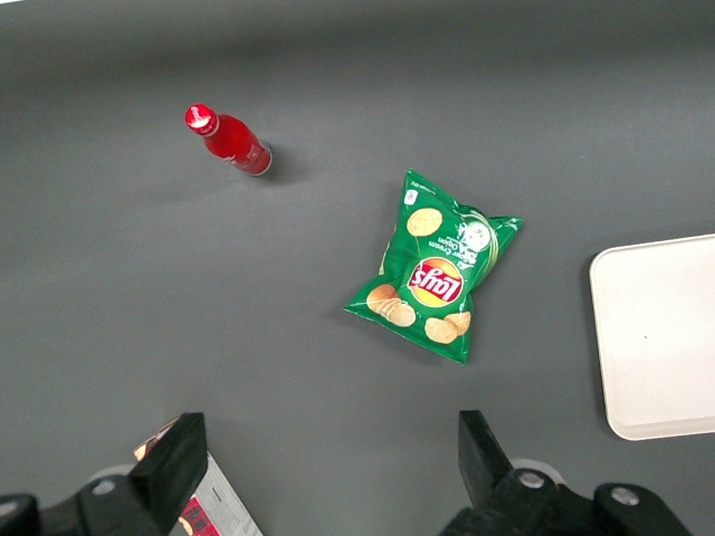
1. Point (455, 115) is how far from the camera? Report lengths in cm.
About 59.4 centimetres from the camera.
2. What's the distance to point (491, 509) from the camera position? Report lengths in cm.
Looks like 9.0 centimetres.
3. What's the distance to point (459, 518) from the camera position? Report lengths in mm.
The depth is 84 millimetres.
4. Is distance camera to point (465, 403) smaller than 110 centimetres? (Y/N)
Y
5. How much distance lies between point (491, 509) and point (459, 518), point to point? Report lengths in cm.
Around 1.0 centimetres.
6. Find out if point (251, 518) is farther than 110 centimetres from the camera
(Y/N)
N
